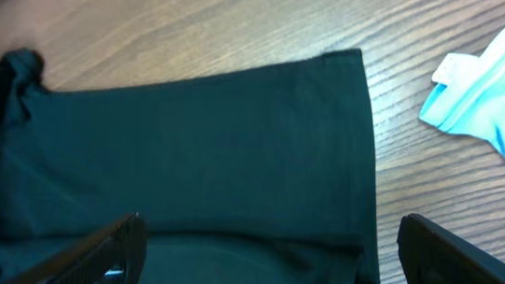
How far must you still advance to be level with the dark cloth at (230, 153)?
18.6 centimetres.

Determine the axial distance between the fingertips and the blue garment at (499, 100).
12.4 centimetres.

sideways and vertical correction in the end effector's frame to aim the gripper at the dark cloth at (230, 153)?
Left by 4.2 centimetres, then down by 8.5 centimetres.

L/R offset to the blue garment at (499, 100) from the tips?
Right by 15.8 centimetres.

